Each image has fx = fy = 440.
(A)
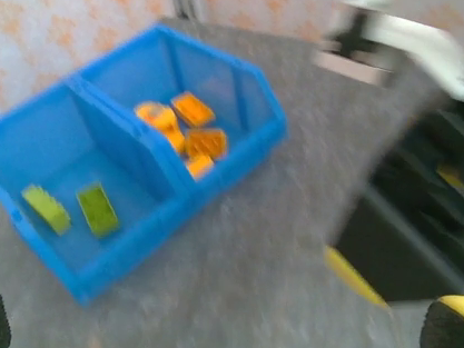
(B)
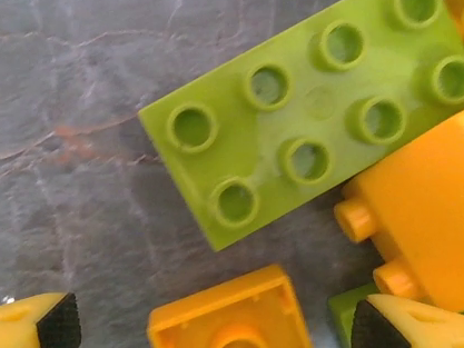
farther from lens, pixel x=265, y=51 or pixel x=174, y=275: pixel x=174, y=275
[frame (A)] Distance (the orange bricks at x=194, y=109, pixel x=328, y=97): 19 centimeters
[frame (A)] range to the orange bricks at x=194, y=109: 60 centimeters
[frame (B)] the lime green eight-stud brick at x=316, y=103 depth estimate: 8 centimeters
